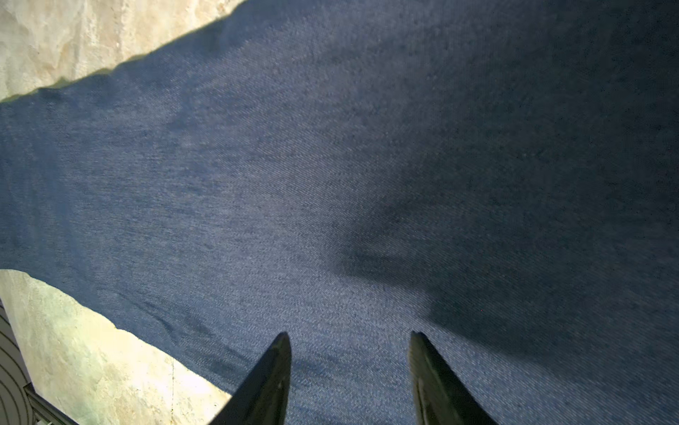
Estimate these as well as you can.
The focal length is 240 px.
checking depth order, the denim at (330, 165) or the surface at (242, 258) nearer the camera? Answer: denim at (330, 165)
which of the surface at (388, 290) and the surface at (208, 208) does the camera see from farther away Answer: surface at (208, 208)
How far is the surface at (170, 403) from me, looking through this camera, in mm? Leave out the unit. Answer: 231
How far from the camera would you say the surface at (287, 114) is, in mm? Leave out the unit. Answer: 105
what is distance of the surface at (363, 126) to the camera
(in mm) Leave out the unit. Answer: 94
